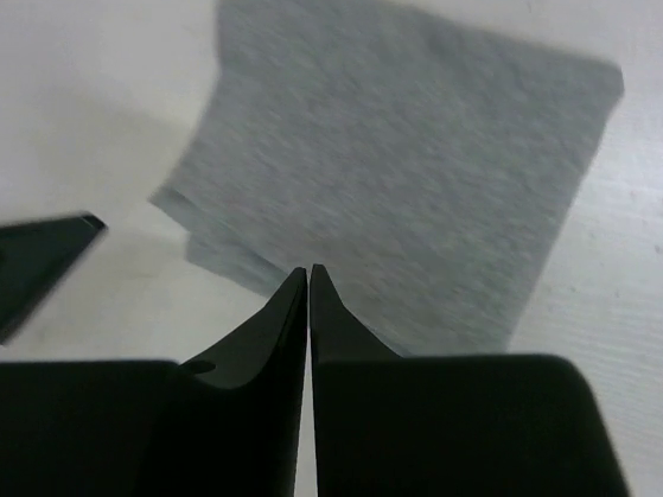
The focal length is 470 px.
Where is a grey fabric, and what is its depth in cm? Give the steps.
Pixel: (395, 146)
Edge pixels: (209, 107), (559, 226)
Size in the image = sqrt((559 - 209)^2 + (226 - 107)^2) = 370 px
Actual size ≈ 22.4 cm
Depth = focal length * actual size / size in the image = 470 * 22.4 / 370 = 28.5 cm
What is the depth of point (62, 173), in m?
0.36
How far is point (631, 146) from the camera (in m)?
0.22
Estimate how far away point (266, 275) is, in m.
0.28
